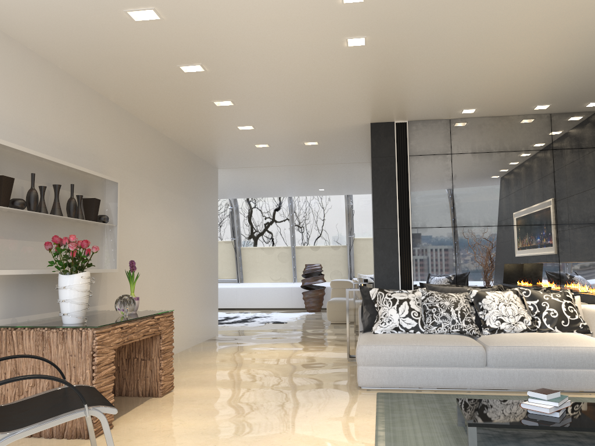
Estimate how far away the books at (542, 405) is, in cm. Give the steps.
Endpoints: (527, 395), (571, 403)
True size ≈ 28.5 cm
Apparent size = √((571 − 527)² + (403 − 395)²) = 45 px
Focal length ≈ 520 px
Distance from the camera = focal length × true size ÷ apparent size = 520 × 28.5 ÷ 45 = 329.3 cm
